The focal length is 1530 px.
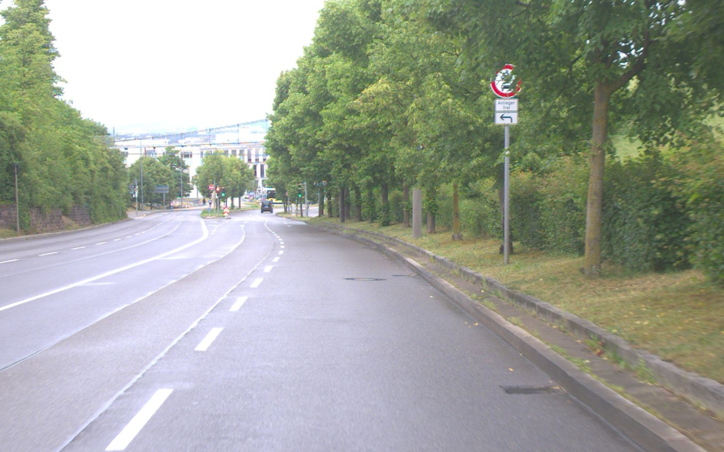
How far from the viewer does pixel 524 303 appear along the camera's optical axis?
2010 centimetres

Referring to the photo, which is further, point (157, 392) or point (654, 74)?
point (654, 74)

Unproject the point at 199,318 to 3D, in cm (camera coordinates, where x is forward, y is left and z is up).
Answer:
(1908, 203, -115)

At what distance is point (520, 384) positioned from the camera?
42.7ft

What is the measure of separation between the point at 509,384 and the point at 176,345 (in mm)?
4592

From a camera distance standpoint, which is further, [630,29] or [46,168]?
[46,168]

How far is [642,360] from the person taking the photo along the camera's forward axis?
41.1ft

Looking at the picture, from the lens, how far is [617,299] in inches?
708

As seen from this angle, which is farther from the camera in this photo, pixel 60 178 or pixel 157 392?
pixel 60 178

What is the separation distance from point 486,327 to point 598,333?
11.3 feet

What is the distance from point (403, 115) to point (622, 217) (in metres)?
26.3

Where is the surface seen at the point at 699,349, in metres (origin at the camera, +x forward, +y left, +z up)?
(11.62, -2.56, -0.93)

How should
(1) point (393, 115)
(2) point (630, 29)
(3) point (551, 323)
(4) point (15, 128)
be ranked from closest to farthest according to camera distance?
1. (3) point (551, 323)
2. (2) point (630, 29)
3. (1) point (393, 115)
4. (4) point (15, 128)

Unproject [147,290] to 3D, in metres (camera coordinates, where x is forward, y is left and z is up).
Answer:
(24.78, 3.48, -1.04)

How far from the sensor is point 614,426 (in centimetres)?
1046

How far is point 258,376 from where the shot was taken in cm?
1310

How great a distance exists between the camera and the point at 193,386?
12346 millimetres

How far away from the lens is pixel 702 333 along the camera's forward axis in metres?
12.9

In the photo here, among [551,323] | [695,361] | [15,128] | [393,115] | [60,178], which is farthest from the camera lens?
[60,178]

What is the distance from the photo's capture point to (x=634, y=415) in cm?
1022

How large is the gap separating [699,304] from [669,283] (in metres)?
3.48

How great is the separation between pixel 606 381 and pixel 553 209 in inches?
692

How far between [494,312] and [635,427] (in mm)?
9389
